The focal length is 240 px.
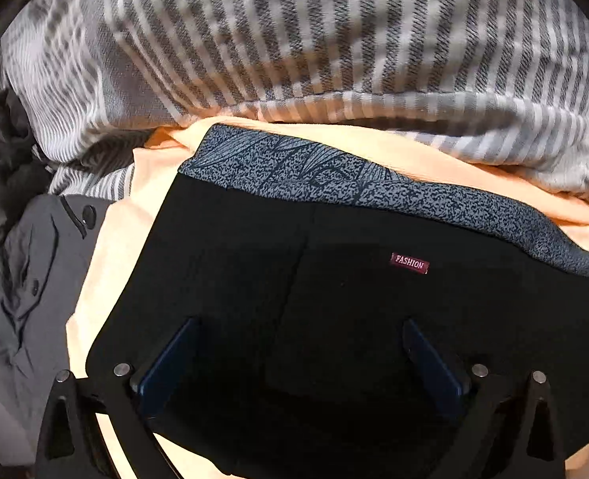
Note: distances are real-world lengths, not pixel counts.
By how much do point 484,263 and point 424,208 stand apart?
1.82 inches

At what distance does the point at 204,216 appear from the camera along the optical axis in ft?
0.46

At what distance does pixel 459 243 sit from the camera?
109 mm

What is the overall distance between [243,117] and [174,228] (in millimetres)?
93

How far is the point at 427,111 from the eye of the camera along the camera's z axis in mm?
115

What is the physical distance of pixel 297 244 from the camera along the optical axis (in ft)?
0.40

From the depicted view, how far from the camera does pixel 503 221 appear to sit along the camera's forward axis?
10.3 cm

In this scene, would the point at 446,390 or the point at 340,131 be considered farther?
the point at 340,131

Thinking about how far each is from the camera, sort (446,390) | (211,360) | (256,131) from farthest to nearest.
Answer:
(256,131) → (211,360) → (446,390)

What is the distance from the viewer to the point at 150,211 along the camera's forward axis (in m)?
0.17

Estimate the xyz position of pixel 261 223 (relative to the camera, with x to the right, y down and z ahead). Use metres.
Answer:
(-0.018, -0.009, 0.132)

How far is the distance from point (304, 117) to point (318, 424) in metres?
0.17

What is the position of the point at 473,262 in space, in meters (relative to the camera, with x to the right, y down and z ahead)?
(0.094, 0.012, 0.103)

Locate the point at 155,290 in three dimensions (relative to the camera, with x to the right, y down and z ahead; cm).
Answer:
(-8.4, 3.0, 12.8)

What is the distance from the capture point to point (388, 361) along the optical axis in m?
0.10

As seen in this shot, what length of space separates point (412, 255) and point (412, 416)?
0.08m

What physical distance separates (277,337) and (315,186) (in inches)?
3.20

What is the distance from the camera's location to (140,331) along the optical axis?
0.383 feet

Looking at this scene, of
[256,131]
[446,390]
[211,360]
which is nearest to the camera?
[446,390]

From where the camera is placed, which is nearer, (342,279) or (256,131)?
(342,279)

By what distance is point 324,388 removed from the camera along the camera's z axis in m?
0.10

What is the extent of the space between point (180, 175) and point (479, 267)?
0.643 feet
